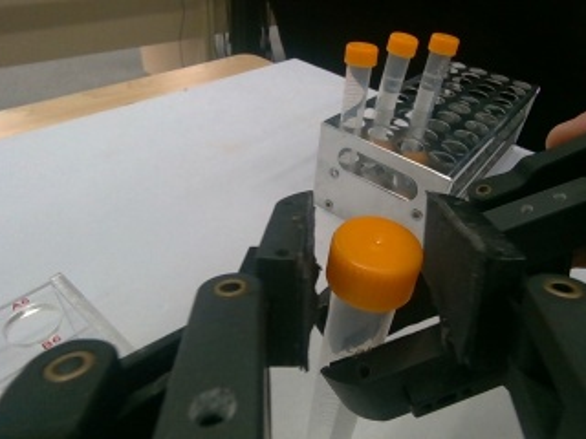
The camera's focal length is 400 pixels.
[request] Teleop here, how wide is the orange cap so I can set the jaws (cm)? Roughly is fine. Write numbers in words.
[reply] Two centimetres.
[request] How far is the orange cap from me, looking through this camera (cm)? Roughly is fine. Write numbers in words.
[reply] Eight centimetres.
